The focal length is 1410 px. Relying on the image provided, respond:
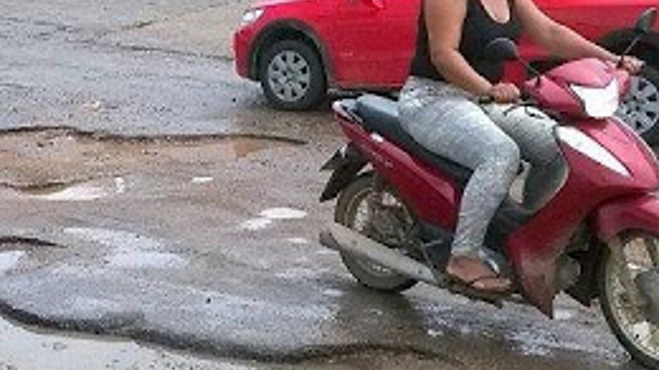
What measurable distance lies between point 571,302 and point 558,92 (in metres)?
1.33

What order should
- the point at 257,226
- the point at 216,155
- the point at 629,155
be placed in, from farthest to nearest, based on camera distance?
the point at 216,155
the point at 257,226
the point at 629,155

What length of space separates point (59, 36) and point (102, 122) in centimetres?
676

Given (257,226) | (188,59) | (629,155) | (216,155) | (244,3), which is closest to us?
(629,155)

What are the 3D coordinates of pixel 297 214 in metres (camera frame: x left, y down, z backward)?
(0.19, 0.17, -8.44)

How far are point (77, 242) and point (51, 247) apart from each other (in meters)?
0.16

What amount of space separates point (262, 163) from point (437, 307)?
3469 mm

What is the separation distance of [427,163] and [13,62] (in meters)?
9.86

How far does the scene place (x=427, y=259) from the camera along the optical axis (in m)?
6.37

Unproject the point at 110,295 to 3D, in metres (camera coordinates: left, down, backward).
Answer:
(1.05, 0.53, -6.71)

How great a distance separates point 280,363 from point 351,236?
3.45 ft

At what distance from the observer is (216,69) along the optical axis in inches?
585

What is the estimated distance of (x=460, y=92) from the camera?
6046 mm

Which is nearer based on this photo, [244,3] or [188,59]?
[188,59]

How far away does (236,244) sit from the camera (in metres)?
7.72

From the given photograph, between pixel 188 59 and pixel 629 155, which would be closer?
pixel 629 155

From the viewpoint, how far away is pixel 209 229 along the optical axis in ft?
26.4

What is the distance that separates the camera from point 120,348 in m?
6.05

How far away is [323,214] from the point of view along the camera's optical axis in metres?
8.46

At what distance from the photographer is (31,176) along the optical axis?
9513 mm

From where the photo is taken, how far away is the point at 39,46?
1670cm

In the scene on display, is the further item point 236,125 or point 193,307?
point 236,125

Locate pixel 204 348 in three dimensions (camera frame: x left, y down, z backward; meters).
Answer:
(0.54, 0.70, -6.02)
